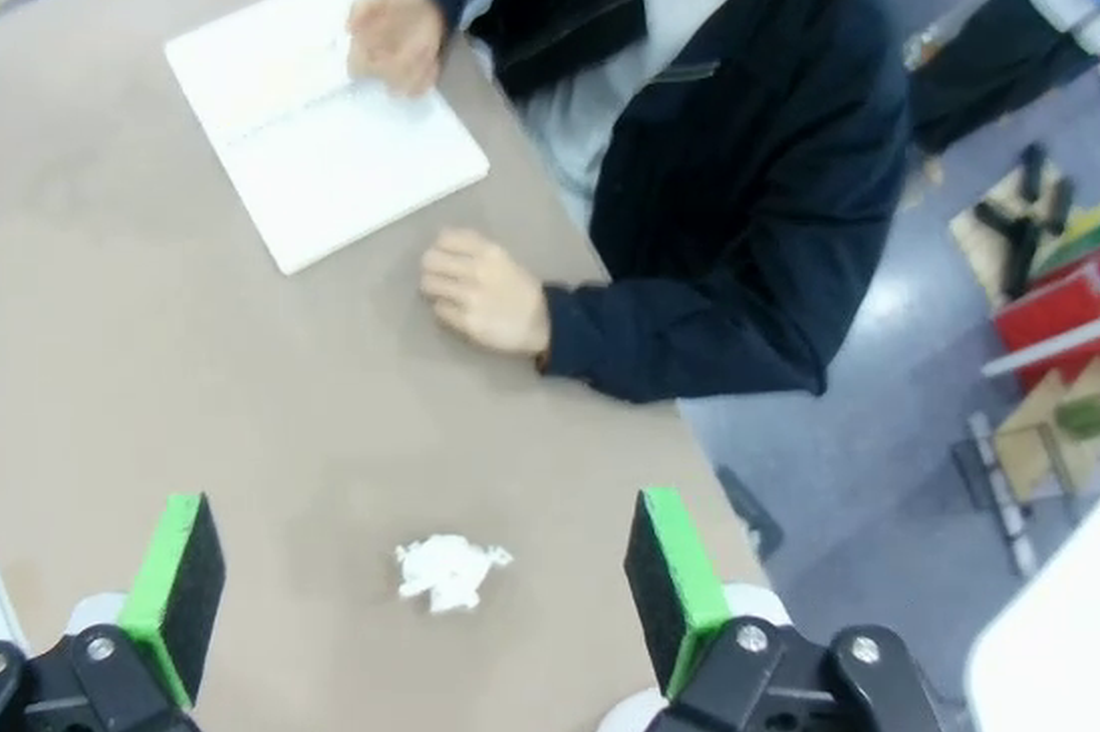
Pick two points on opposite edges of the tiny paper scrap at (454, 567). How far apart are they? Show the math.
True size ≈ 5.8 cm
Edge pixels: (451, 536), (459, 608)
Apparent size = √((459 - 451)² + (608 - 536)²) = 72 px
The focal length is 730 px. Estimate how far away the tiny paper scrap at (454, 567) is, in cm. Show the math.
Depth = focal length × true size / apparent size = 730 × 5.8 / 72 = 58.8 cm
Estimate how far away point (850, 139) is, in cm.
51.1
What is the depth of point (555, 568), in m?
0.568
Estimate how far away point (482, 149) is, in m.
0.665
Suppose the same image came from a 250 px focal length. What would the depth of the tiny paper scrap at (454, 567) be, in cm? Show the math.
Depth = focal length × true size / apparent size = 250 × 5.8 / 72 = 20.1 cm
